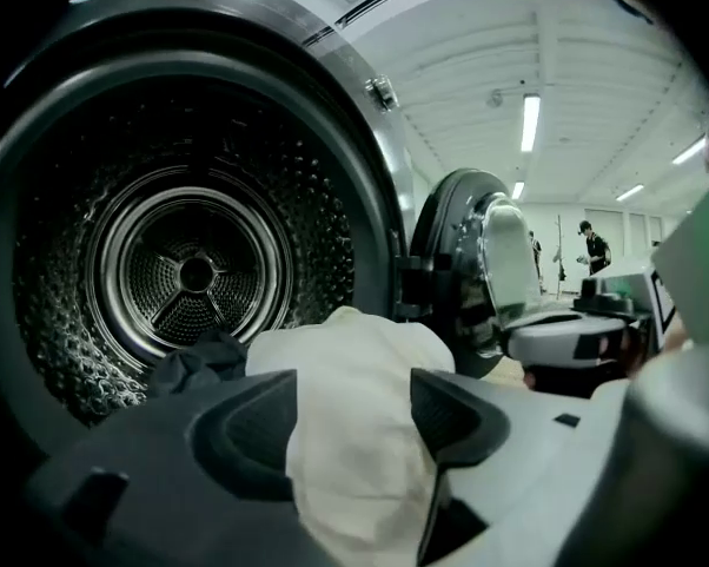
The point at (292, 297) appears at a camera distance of 58.4cm.
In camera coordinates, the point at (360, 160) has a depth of 18.5cm.
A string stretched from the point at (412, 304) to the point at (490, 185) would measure 28.7cm.
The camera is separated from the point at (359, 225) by 22.7cm.
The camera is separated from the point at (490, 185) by 27.0cm.
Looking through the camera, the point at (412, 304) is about 24.3cm away.
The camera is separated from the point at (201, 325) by 40.3cm.
